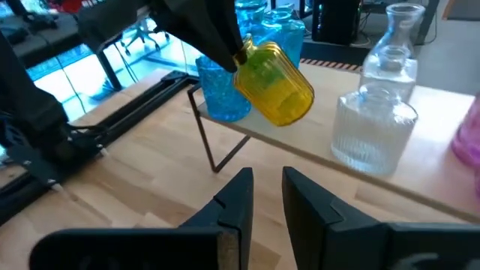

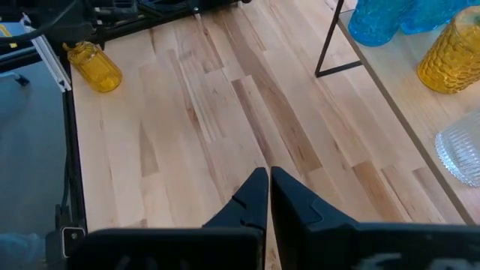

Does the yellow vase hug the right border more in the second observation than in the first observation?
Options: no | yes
no

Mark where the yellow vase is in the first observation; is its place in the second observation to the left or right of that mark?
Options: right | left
left

